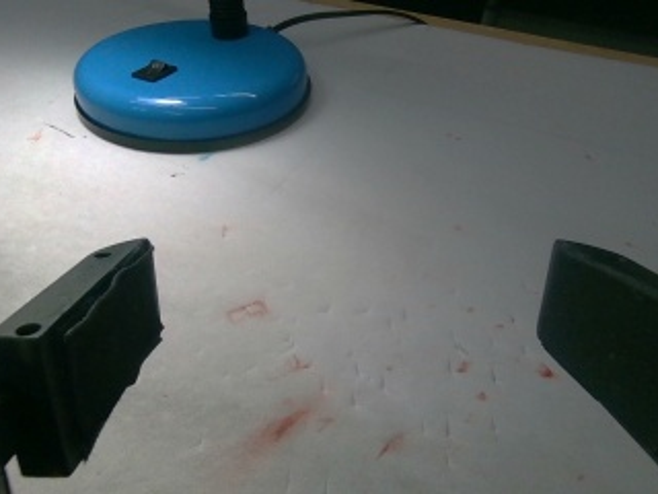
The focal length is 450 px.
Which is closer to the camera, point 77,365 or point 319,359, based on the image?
point 77,365

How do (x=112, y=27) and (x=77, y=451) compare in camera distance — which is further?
(x=112, y=27)

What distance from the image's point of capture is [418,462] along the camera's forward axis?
0.413 feet

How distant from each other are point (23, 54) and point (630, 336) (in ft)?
1.289

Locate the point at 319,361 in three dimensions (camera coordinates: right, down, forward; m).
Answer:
(-0.003, 0.038, 0.147)

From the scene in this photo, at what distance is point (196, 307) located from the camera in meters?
0.160

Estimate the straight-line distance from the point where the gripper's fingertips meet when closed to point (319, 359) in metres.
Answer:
0.047

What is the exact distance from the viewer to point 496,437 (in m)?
0.133

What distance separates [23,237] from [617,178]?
28.6 centimetres

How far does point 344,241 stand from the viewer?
0.625ft

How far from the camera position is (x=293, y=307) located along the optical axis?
0.163 m

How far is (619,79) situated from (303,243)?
293 mm

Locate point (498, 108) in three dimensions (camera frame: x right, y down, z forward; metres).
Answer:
(0.108, -0.089, 0.289)

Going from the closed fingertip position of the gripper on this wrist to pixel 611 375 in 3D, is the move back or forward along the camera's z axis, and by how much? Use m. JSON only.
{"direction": "back", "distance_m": 0.034}

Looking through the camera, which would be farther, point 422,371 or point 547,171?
point 547,171

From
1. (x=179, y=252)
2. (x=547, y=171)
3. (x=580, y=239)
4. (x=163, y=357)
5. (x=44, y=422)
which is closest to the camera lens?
(x=44, y=422)

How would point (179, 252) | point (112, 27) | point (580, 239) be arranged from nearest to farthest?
point (179, 252), point (580, 239), point (112, 27)

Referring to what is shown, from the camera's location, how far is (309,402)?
137mm

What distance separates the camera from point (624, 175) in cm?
24.0

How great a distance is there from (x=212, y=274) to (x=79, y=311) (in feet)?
0.345

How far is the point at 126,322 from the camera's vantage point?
3.06 inches

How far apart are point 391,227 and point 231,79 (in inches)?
4.93

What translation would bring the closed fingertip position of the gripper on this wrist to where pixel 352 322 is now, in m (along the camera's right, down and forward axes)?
(0.004, 0.020, 0.047)

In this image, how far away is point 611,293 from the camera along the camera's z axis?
0.256 ft

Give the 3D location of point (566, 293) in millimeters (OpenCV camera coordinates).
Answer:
(46, 9, 88)

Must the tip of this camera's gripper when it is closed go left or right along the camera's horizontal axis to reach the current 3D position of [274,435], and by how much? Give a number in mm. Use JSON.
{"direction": "left", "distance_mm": 20}
